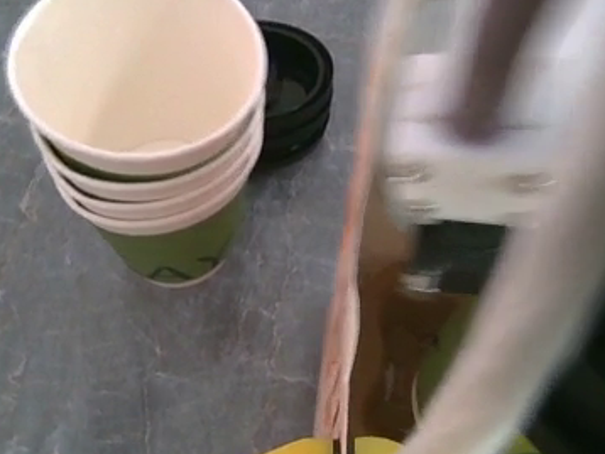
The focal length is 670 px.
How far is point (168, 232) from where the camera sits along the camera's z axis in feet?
0.89

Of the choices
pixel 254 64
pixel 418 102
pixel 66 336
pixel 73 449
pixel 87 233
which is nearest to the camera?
pixel 418 102

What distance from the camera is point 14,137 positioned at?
15.77 inches

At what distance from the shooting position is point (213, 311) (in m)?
0.36

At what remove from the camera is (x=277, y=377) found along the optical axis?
35.2 cm

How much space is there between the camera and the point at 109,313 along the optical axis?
360mm

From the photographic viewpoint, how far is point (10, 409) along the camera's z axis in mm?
336

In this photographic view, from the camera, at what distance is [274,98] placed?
0.39 meters

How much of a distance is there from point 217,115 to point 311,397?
6.63 inches

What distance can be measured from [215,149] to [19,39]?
0.256 ft

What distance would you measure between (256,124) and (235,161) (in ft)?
0.05

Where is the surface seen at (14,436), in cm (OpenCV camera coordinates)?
(-14.1, 10.3, 33.1)

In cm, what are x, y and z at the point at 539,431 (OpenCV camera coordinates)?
(5.7, 4.9, 15.7)

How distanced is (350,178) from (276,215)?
0.05 metres

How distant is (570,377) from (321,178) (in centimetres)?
26.6

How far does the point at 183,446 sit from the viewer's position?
0.33 meters

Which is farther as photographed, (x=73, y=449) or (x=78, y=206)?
(x=73, y=449)

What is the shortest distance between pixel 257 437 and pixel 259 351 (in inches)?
1.75

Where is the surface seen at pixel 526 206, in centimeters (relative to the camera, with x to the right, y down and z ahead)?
(2.9, -0.3, 8.3)

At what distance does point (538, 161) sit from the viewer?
79 millimetres

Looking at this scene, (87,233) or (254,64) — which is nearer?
(254,64)

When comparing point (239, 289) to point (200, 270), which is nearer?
point (200, 270)

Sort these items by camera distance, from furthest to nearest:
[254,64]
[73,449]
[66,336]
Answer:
[66,336], [73,449], [254,64]
